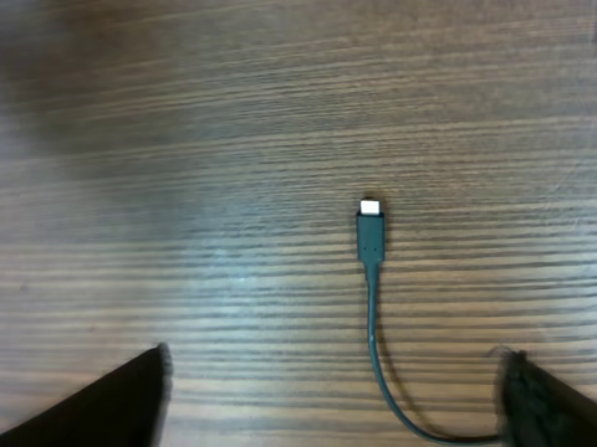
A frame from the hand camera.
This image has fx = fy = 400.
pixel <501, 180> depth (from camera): 156mm
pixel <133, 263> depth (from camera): 215mm
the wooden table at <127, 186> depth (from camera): 194mm
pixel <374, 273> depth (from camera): 182mm
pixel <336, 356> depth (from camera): 217mm
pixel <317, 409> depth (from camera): 238mm
